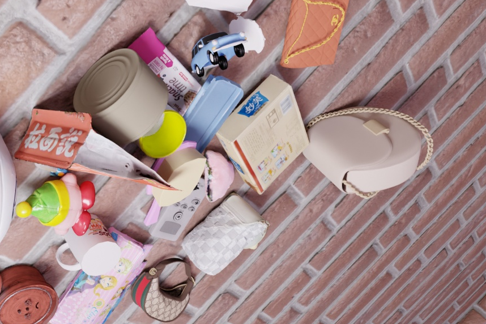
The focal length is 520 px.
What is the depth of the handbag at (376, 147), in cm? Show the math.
Edges: (303, 152), (433, 152)
True size: about 27.3 cm
Size in pixels = 433 - 303 = 130 px
Distance = focal length * true size / size in pixels = 520 * 27.3 / 130 = 109.2 cm
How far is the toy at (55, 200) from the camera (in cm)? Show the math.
Edges: (16, 204), (94, 204)
True size: about 12.7 cm
Size in pixels = 94 - 16 = 78 px
Distance = focal length * true size / size in pixels = 520 * 12.7 / 78 = 84.7 cm
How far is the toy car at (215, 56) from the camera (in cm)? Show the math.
Edges: (191, 58), (246, 41)
True size: about 9.1 cm
Size in pixels = sqrt((246 - 191)^2 + (58 - 41)^2) = 58 px
Distance = focal length * true size / size in pixels = 520 * 9.1 / 58 = 81.6 cm
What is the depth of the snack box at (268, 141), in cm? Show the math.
Edges: (297, 102), (234, 166)
True size: about 17.6 cm
Size in pixels = sqrt((297 - 234)^2 + (166 - 102)^2) = 90 px
Distance = focal length * true size / size in pixels = 520 * 17.6 / 90 = 101.7 cm
